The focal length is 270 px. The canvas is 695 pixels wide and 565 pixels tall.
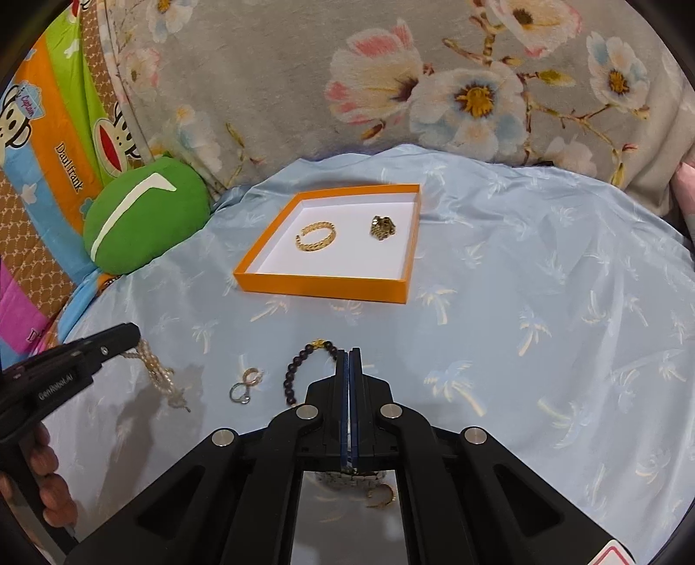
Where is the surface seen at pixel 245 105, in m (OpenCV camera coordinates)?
(-0.206, -0.370, 0.409)

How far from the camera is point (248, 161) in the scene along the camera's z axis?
0.524 m

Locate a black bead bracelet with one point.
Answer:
[300, 370]

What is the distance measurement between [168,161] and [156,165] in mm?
36

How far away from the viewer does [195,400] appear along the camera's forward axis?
0.210 metres

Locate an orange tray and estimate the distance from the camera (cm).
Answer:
(322, 289), 27.8 cm

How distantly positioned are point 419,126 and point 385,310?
1.182 ft

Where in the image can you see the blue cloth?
(543, 326)

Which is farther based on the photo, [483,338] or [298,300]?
[298,300]

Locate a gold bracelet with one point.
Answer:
[316,236]

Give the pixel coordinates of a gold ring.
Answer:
(383, 226)

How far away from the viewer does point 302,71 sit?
1.137 ft

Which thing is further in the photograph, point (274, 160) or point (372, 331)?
point (274, 160)

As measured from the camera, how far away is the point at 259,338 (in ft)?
0.854

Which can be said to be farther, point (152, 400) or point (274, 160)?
point (274, 160)

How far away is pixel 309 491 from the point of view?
143 mm

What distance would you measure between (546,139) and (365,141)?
354 millimetres

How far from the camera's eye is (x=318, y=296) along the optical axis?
287mm

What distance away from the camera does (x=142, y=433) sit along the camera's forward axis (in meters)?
0.182

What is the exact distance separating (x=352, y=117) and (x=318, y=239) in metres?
0.251

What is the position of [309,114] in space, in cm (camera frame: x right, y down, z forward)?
(-7.6, -33.4, 42.3)

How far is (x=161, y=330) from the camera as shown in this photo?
0.963ft
